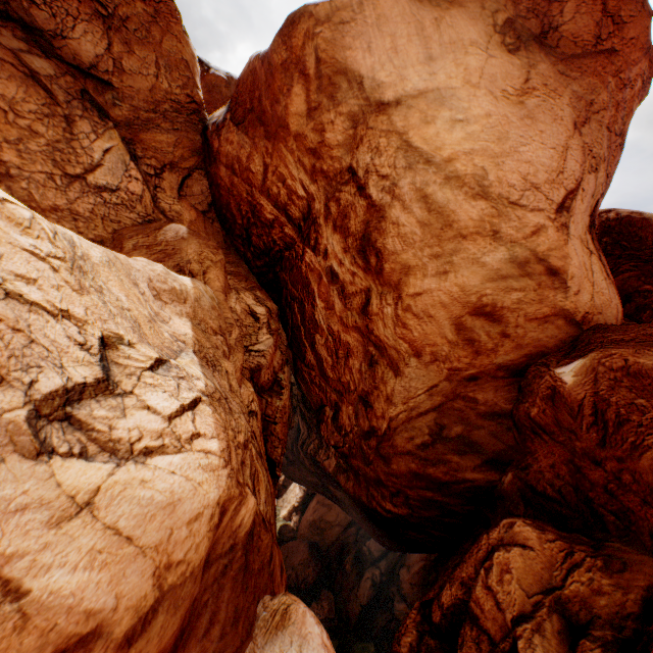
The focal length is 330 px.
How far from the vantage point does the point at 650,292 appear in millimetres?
20828

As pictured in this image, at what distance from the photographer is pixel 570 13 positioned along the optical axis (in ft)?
41.2

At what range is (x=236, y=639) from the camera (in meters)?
5.48

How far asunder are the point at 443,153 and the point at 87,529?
12.3m

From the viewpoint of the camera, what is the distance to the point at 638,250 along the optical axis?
73.5ft

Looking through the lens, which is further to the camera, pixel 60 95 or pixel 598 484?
pixel 60 95

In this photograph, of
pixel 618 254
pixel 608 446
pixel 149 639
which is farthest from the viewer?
pixel 618 254

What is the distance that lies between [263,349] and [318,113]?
31.5ft

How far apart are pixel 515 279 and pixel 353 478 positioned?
12.2m

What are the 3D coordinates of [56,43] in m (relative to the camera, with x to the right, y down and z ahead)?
(-11.23, -11.78, 13.59)

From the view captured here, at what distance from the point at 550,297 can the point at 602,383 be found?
3167mm

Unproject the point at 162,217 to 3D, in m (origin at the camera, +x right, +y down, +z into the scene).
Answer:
(-7.77, -5.16, 15.49)

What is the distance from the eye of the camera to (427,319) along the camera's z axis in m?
11.6

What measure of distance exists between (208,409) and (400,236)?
8.27m

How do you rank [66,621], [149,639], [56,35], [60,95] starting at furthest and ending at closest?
[56,35], [60,95], [149,639], [66,621]

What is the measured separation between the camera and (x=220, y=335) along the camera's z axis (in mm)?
11125

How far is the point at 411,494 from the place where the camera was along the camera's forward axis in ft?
45.7

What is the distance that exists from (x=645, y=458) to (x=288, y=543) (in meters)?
26.5

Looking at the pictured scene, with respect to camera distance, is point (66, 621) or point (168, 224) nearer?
point (66, 621)

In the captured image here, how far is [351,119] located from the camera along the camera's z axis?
11641 mm

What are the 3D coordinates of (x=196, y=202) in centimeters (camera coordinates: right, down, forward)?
(-715, -682, 1795)

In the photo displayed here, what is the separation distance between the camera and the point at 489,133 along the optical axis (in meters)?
10.5
